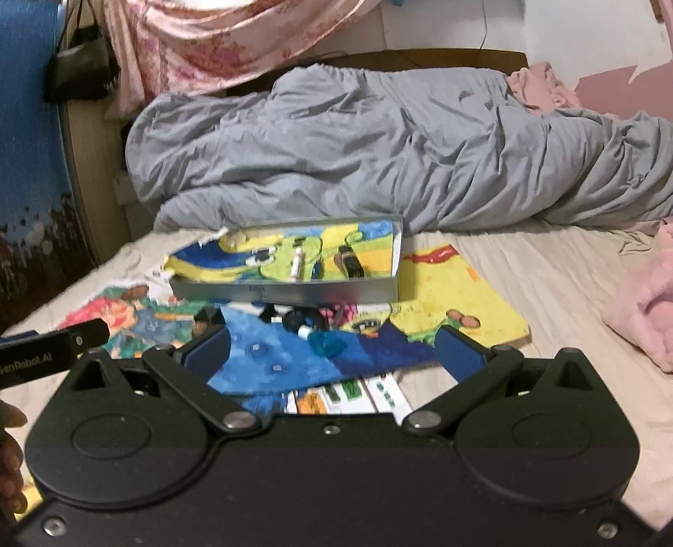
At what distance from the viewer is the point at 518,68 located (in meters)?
1.045

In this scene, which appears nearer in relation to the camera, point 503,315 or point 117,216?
point 503,315

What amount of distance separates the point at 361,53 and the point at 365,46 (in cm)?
5.9

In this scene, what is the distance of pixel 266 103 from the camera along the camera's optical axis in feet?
2.794

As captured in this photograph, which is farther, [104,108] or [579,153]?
[104,108]

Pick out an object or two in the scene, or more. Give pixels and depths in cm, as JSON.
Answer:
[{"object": "blue drawing", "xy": [269, 358], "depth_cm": 31.2}, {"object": "tray", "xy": [290, 293], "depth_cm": 39.3}, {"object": "pen", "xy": [297, 267], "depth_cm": 47.0}]

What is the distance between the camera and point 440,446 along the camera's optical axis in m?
0.050

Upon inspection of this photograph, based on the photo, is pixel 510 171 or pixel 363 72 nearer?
pixel 510 171

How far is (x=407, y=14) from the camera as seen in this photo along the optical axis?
1.088 m

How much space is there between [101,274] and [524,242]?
884mm

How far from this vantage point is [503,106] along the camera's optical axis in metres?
0.561

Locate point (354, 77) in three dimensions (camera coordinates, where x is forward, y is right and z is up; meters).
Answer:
(0.807, 0.061, 0.526)

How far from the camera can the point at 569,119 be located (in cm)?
44.7

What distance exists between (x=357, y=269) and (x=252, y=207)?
1.241ft

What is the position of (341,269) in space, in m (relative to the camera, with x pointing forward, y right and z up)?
(0.460, 0.011, -0.017)

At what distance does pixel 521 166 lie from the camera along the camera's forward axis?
467 millimetres

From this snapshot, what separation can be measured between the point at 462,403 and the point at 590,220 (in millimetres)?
620

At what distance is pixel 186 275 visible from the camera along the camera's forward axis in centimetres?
45.0
